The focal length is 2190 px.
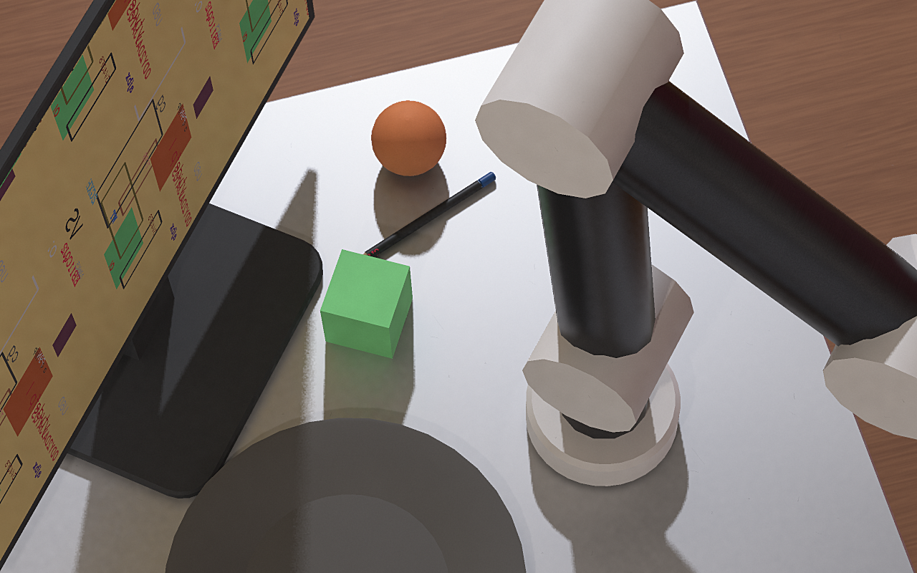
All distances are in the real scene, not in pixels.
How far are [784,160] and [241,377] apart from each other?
1109mm

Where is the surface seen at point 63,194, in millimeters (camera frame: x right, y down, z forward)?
(-238, -55, 1315)

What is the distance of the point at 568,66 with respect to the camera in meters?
1.154

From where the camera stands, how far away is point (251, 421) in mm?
1572

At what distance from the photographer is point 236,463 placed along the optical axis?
5.048ft

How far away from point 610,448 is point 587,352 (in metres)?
0.136

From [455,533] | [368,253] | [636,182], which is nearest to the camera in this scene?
[636,182]

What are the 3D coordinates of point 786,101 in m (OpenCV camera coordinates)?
(0.385, -0.217, 2.562)

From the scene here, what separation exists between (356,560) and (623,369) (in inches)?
9.85

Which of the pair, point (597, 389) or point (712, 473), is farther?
point (712, 473)

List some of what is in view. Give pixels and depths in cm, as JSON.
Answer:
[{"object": "monitor", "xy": [142, 251], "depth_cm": 147.7}, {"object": "ball", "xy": [408, 138], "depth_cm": 161.4}]

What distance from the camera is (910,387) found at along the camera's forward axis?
1242 millimetres

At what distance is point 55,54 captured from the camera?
8.575 feet

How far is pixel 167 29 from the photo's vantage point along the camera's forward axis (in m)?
1.374

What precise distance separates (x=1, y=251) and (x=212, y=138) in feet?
0.964

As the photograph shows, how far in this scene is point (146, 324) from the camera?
5.152 ft

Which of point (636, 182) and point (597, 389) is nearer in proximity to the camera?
point (636, 182)

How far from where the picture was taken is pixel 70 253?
135.9cm
